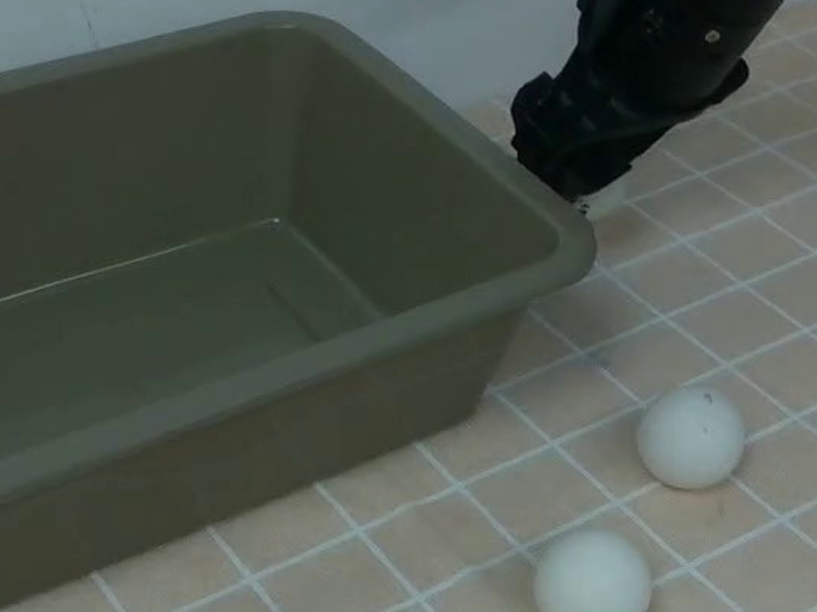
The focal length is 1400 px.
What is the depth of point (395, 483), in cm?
56.5
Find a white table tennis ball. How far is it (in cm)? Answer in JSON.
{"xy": [592, 575], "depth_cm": 48.4}
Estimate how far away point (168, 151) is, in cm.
63.1
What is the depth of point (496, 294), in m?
0.493
